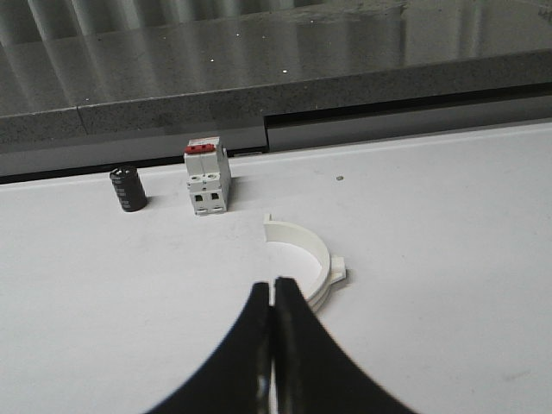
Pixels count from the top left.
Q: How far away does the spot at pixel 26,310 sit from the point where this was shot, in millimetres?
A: 370 millimetres
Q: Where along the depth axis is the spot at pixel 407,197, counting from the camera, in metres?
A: 0.444 metres
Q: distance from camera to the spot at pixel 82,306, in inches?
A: 14.4 inches
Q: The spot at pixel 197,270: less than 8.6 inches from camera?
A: nope
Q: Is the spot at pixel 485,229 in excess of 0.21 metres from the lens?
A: yep
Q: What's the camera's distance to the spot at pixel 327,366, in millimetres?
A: 73 millimetres
